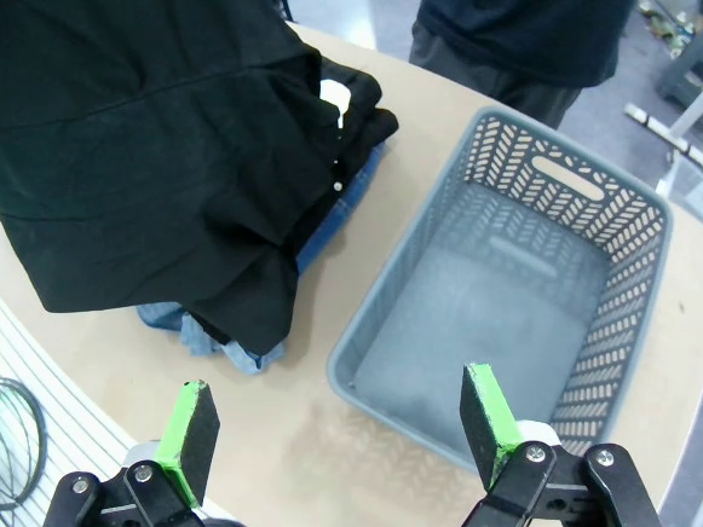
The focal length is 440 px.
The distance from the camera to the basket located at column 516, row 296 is 44.9 centimetres.
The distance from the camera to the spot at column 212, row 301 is 28.2 centimetres.
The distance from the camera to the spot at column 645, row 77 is 168.9 centimetres.
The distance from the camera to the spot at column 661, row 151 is 153.2 centimetres.
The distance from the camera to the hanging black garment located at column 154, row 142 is 17.3 centimetres.
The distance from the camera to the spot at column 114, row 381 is 43.8 centimetres.
